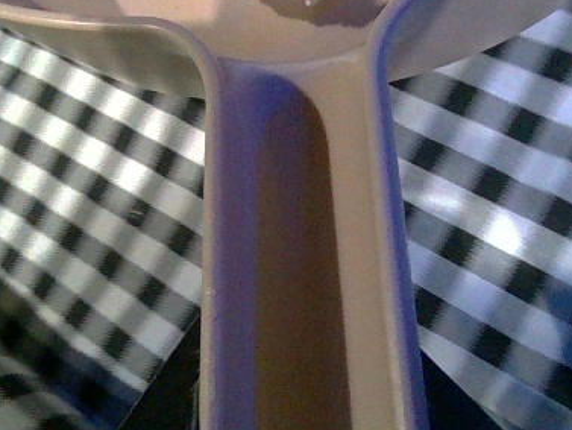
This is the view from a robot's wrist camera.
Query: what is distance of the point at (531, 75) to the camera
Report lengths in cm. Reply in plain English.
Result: From the lens, the point at (531, 75) is about 18.7 cm away.
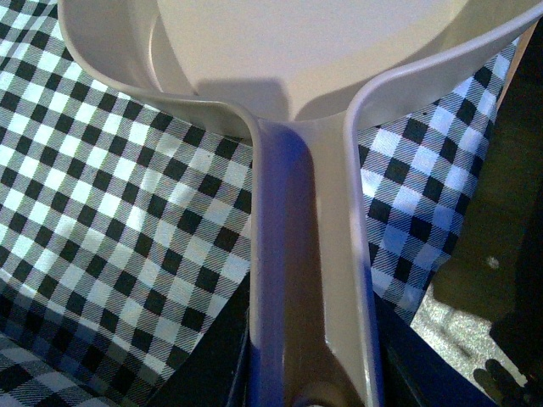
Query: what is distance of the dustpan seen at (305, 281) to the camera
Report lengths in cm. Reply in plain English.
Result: From the lens, the dustpan seen at (305, 281) is about 9.3 cm away.
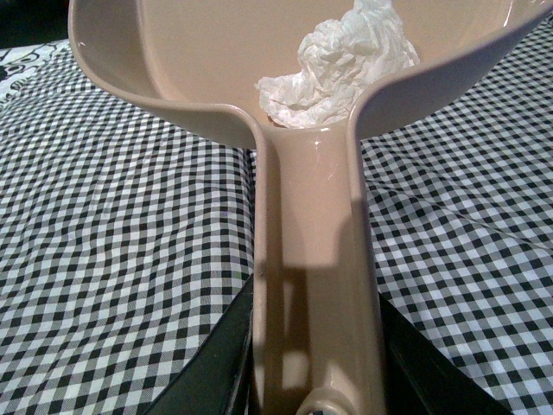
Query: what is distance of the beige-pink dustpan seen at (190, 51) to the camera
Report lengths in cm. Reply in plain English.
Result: From the lens, the beige-pink dustpan seen at (190, 51) is about 20.3 cm away.
